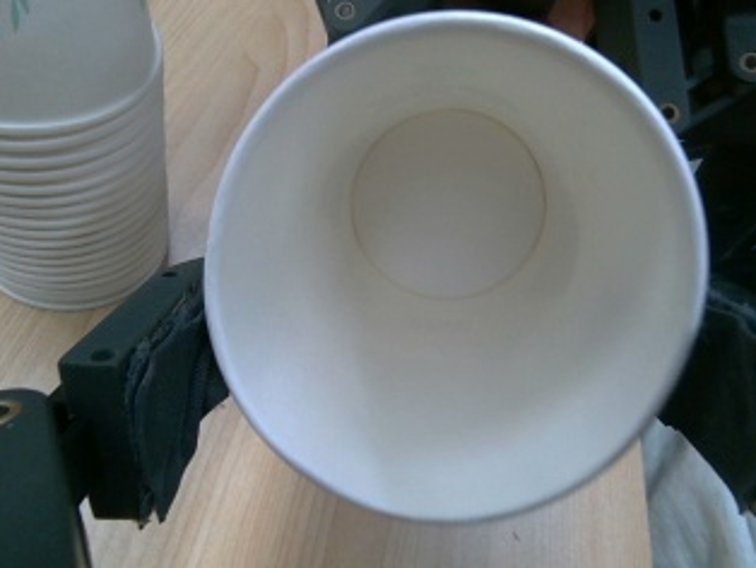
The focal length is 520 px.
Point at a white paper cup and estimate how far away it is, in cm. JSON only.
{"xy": [456, 287], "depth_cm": 12.7}
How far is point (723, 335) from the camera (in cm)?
7.7
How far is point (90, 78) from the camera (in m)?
0.13
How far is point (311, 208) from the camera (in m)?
0.10
